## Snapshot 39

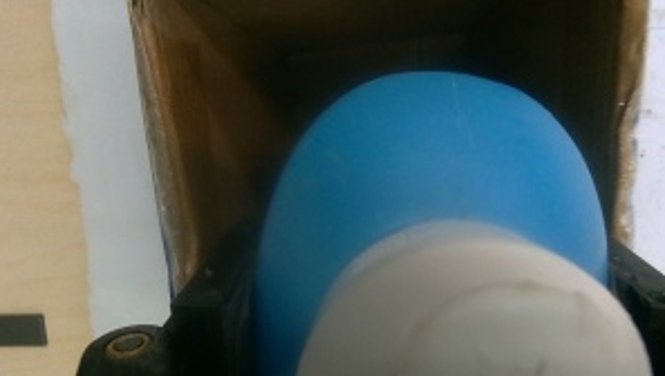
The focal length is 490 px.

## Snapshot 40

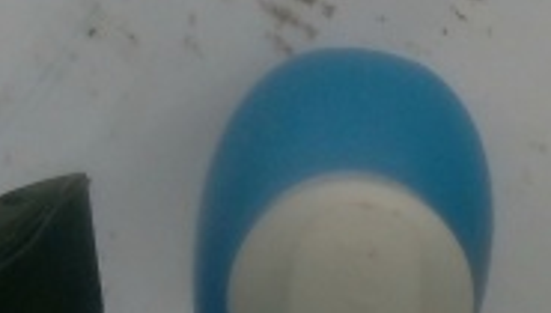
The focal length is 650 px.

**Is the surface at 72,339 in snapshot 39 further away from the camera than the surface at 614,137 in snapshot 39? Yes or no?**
yes

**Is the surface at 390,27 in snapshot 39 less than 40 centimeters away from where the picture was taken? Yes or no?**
yes

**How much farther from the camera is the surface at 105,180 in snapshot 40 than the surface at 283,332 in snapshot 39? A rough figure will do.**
20 centimeters

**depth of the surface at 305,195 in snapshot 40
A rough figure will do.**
8 centimeters

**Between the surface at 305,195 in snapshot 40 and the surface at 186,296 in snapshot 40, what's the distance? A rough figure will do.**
21 centimeters

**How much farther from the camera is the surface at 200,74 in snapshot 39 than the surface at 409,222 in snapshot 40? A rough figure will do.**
4 centimeters

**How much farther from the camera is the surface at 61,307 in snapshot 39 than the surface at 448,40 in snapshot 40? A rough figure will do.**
5 centimeters

